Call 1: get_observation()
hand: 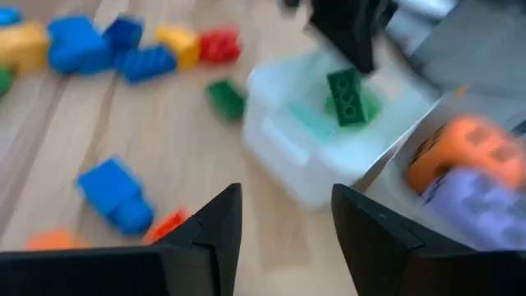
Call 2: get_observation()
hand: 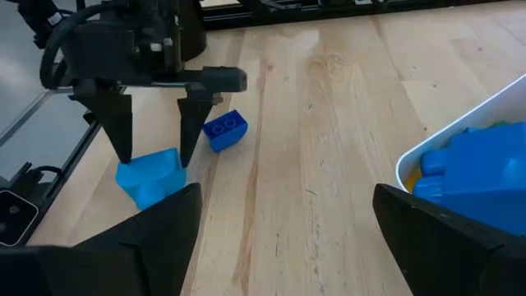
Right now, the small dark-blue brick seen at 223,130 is 21.0 centimetres from the gripper tips.
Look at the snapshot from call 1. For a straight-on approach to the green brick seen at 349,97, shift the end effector 8.3 centimetres to the right and 0.6 centimetres up.
